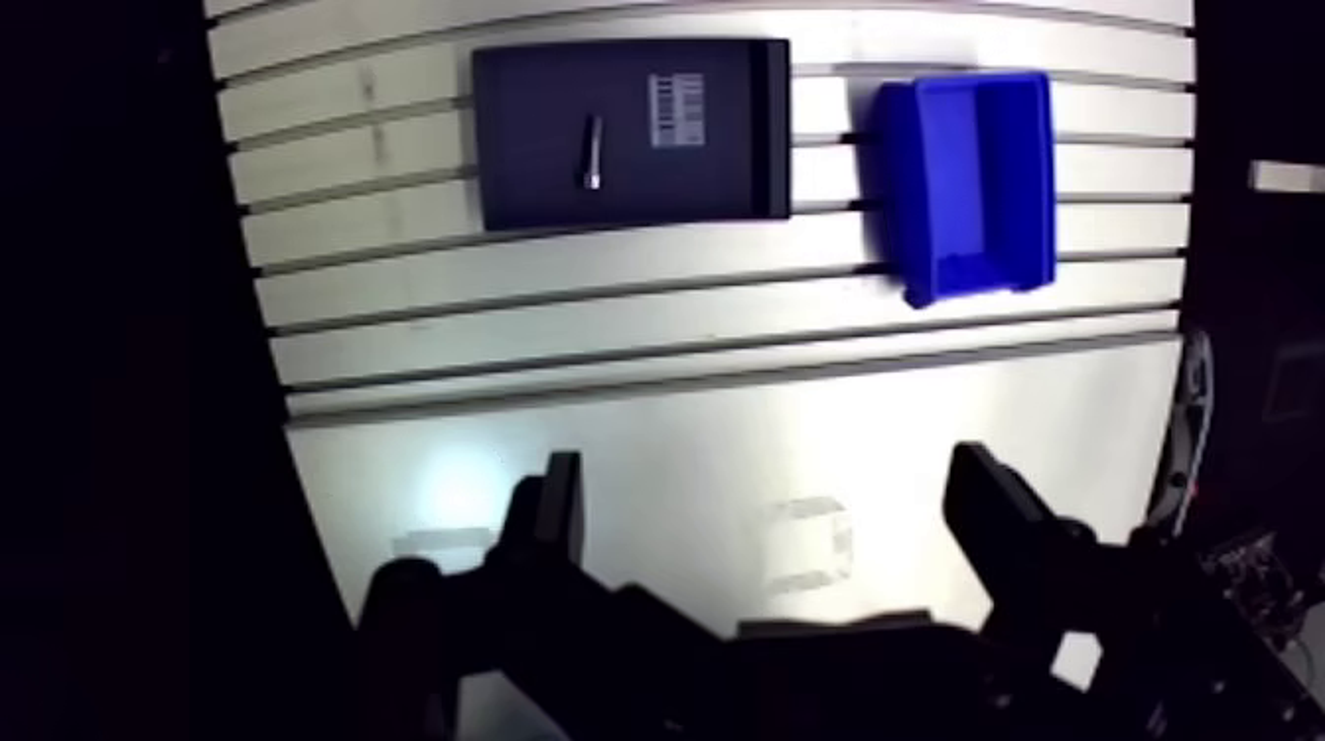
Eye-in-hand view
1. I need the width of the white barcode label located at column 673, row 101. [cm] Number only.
3.6
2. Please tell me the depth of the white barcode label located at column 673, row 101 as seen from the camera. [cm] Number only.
49.0
